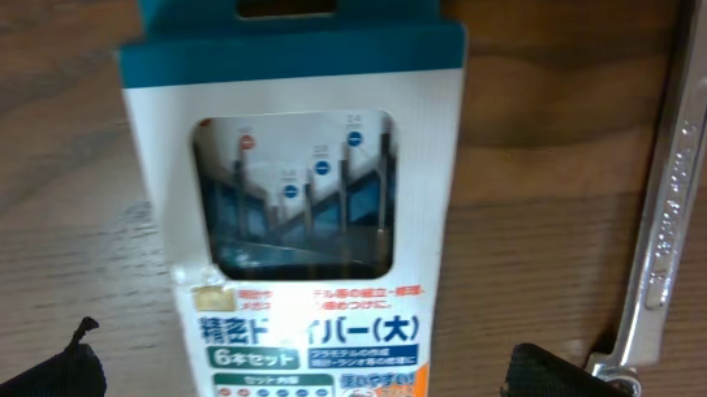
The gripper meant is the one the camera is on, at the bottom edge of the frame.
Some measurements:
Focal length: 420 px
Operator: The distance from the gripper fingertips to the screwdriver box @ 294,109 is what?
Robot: I estimate 6.0 centimetres.
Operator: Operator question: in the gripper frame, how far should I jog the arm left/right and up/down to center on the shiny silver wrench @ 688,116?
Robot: It's 10.2 centimetres to the right and 5.1 centimetres up.
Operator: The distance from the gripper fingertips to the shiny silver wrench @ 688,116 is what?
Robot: I estimate 12.1 centimetres.
